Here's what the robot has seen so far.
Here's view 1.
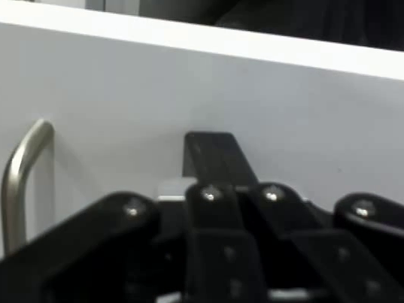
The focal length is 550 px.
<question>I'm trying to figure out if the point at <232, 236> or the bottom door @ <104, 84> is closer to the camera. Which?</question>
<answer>The point at <232, 236></answer>
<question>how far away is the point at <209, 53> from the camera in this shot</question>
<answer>Approximately 0.159 meters</answer>
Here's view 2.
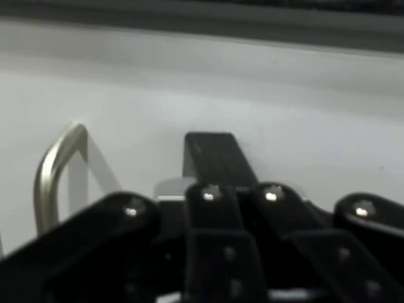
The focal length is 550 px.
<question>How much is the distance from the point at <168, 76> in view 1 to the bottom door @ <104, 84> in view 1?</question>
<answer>Approximately 0.020 meters</answer>
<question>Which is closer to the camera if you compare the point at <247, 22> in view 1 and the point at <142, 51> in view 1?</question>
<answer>The point at <142, 51> in view 1</answer>
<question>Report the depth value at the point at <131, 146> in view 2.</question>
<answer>Approximately 0.185 meters</answer>
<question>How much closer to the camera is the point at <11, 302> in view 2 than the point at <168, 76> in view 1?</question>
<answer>0.075 meters</answer>
